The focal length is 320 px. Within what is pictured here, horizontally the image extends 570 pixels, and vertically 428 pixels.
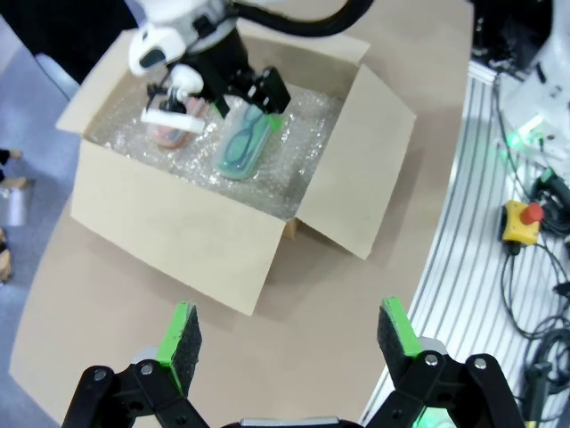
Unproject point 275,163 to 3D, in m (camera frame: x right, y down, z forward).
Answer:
(-0.013, -0.082, 0.473)

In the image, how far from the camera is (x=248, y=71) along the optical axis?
35.9 centimetres

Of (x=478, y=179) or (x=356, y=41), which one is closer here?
(x=356, y=41)

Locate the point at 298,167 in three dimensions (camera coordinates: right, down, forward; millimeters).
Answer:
(21, -75, 468)

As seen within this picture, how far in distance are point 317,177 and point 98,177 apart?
1.025 feet

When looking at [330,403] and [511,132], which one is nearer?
[330,403]

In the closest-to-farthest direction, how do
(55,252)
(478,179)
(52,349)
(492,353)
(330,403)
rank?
(330,403)
(52,349)
(55,252)
(492,353)
(478,179)

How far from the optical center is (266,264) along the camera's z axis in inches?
14.67

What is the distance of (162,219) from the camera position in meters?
0.40

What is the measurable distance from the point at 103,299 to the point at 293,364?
30.7cm

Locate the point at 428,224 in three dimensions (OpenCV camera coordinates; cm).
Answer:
(21.4, 0.8, 44.7)

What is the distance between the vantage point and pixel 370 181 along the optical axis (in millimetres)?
401

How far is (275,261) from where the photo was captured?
17.60 inches

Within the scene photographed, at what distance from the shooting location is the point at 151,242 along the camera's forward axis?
406mm

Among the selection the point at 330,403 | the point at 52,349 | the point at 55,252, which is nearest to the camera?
the point at 330,403

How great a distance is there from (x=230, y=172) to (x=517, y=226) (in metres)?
0.55

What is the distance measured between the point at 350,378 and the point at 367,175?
10.72 inches

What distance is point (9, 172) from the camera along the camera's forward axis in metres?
1.64

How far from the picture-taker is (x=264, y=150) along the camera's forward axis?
0.48m

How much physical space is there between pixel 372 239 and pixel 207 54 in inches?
11.64

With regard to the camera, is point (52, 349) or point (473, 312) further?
point (473, 312)

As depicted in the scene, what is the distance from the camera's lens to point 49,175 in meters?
1.60

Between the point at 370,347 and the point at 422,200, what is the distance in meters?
0.23
